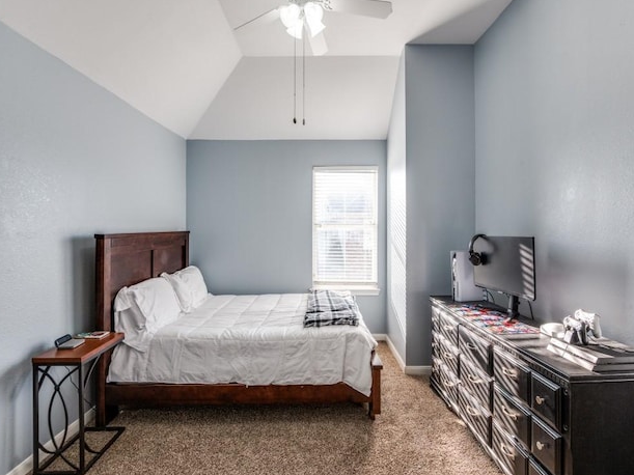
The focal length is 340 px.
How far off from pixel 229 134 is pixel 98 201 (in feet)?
6.74

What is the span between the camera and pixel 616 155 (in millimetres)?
1735

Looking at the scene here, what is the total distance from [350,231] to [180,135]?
2.41 m

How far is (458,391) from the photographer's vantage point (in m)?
2.46

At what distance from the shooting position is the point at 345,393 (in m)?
2.49

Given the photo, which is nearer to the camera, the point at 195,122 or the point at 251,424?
the point at 251,424

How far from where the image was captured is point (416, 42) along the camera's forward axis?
3244 millimetres

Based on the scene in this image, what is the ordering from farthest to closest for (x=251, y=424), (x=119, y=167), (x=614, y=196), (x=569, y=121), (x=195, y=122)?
(x=195, y=122) > (x=119, y=167) > (x=251, y=424) > (x=569, y=121) > (x=614, y=196)

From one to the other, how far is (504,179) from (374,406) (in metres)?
2.09

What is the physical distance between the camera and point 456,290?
2.89m

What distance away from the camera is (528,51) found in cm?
250

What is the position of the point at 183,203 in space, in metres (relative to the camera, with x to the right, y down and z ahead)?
(-1.67, -0.42, 4.25)

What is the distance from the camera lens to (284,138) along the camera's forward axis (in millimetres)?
4345

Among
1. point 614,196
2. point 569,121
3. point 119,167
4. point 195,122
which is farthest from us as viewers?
point 195,122

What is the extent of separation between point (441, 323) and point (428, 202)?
1.15m

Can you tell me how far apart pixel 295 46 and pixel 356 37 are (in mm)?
601

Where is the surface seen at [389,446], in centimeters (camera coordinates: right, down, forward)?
(48, 137, 220)

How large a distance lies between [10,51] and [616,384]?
3.39 m

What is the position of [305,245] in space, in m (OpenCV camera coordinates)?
(-0.15, 0.10, 4.37)

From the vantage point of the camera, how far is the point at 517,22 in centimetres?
263

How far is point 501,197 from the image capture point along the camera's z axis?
283 centimetres

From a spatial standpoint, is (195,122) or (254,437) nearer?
(254,437)
